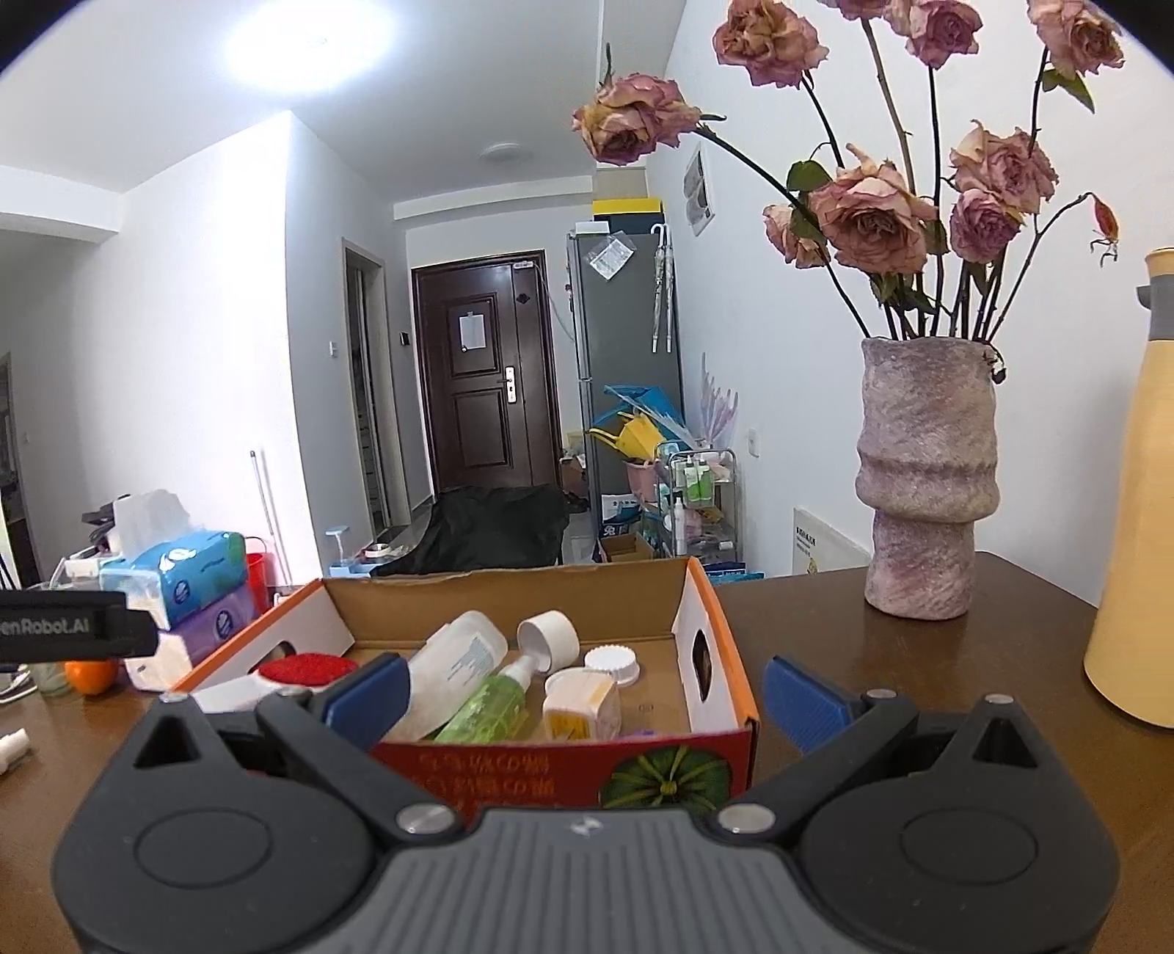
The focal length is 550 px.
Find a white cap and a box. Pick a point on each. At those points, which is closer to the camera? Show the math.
White cap: pixel (548, 637), depth ≈ 38.7 cm
Box: pixel (670, 737), depth ≈ 21.2 cm
Comparison: 21.2 < 38.7
Closer: box
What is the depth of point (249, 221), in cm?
212.4
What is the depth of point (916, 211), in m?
0.23
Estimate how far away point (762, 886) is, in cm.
4.4
